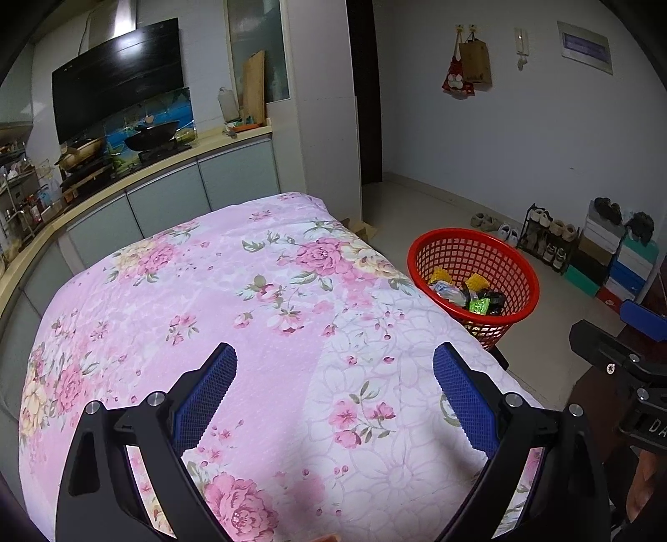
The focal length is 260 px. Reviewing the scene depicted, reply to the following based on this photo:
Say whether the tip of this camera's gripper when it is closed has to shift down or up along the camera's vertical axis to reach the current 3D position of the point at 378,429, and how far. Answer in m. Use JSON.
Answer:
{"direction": "down", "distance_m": 0.080}

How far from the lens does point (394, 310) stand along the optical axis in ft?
0.833

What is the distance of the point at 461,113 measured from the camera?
4.925 ft

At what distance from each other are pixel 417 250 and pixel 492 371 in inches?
8.72

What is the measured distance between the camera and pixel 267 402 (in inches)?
7.63

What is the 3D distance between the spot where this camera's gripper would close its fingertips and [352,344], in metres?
0.106

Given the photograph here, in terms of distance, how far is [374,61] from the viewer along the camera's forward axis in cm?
172.4

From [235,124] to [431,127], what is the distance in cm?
155.2

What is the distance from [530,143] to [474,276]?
1.630 metres

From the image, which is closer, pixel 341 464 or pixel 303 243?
pixel 341 464

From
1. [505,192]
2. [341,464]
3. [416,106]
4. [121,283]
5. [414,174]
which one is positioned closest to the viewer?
[341,464]

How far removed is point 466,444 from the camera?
14.5cm

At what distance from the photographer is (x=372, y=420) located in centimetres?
17.3

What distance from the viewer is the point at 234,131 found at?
1.037m

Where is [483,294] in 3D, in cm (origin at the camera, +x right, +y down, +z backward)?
(25.4, 2.9, -38.1)

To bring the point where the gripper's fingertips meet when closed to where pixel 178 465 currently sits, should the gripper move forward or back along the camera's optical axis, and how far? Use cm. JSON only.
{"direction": "back", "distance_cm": 9.0}

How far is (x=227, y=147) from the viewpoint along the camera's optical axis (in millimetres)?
1016

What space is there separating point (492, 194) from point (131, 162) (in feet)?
8.392

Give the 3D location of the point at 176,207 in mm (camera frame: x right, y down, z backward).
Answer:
(-726, -324, -1006)

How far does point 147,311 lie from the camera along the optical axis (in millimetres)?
285

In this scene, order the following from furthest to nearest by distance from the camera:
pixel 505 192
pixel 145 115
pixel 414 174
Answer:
pixel 414 174, pixel 505 192, pixel 145 115

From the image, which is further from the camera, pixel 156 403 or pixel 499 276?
pixel 499 276

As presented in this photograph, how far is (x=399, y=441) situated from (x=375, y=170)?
260.5 cm

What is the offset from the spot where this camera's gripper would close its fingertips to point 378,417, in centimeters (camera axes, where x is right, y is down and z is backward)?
(3.5, 7.3, -4.4)

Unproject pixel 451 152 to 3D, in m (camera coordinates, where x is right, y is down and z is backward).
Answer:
(0.982, -1.024, -1.785)

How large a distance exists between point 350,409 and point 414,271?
204mm
